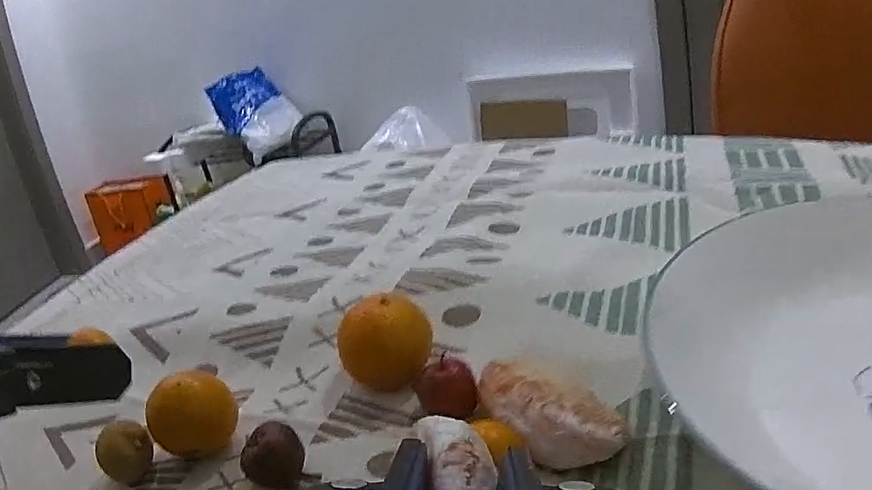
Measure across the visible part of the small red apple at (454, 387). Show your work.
Real size ~ 2.6 cm
Opposite edges: (415, 382), (478, 390)
Apparent size = sqrt((478 - 415)**2 + (390 - 382)**2) = 64 px
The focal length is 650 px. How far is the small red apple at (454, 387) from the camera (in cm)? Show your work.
Depth = focal length * real size / apparent size = 650 * 2.6 / 64 = 26.4 cm
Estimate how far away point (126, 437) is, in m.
0.242
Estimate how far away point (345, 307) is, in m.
0.327
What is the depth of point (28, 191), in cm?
233.3
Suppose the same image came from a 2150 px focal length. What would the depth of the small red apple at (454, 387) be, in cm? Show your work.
Depth = focal length * real size / apparent size = 2150 * 2.6 / 64 = 87.3 cm
